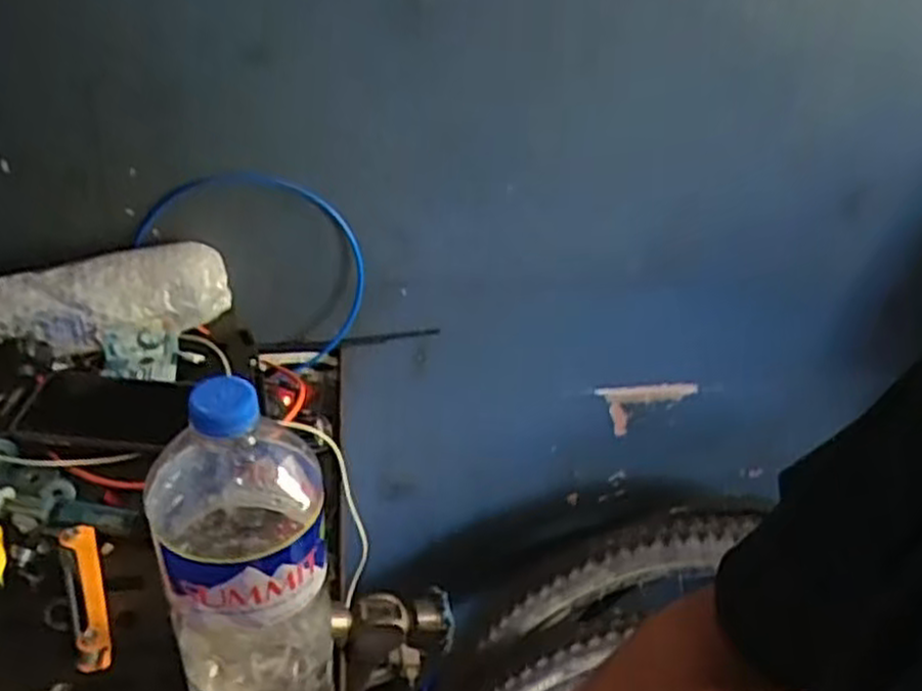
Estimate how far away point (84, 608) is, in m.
0.543
